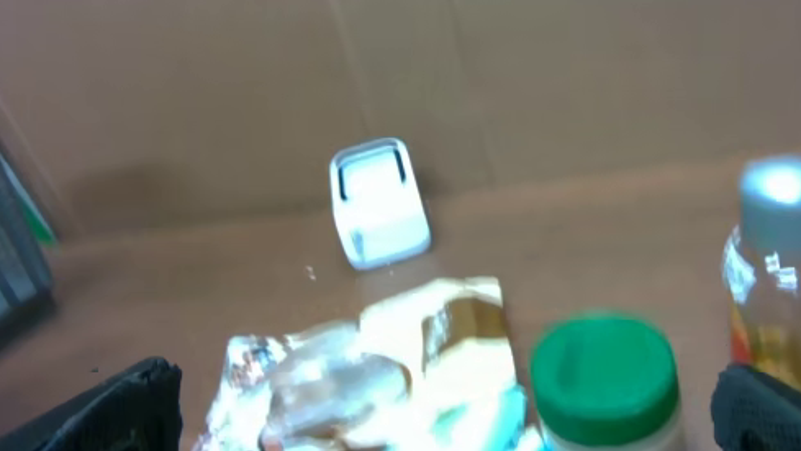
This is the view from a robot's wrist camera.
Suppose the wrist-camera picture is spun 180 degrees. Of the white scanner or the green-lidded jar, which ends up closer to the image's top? The green-lidded jar
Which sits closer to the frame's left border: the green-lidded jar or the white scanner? The white scanner
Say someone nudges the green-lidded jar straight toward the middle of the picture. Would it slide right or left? Left
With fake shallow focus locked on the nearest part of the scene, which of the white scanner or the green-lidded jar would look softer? The white scanner
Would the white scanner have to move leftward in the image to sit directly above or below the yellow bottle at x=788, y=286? No
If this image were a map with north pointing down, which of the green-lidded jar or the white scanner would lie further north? The green-lidded jar
